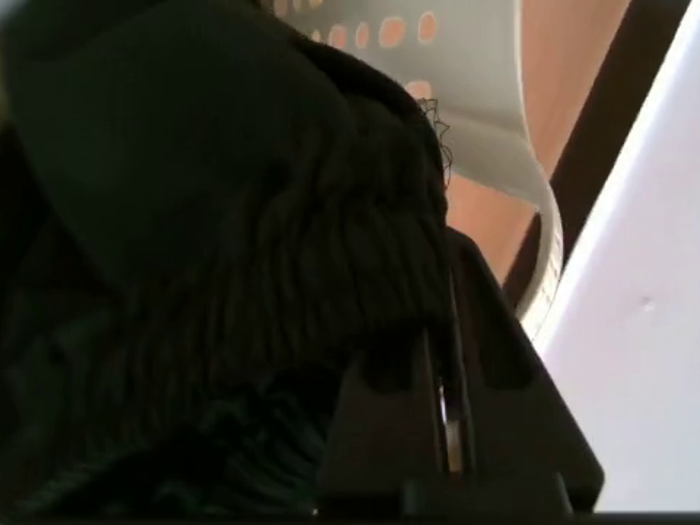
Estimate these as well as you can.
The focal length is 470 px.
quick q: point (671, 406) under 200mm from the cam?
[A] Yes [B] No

B

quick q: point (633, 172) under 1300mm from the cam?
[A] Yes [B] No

A

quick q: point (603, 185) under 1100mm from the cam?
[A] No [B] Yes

B

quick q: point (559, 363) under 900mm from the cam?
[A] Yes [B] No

A

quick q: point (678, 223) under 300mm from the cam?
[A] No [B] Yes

A

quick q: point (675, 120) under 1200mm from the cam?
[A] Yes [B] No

A

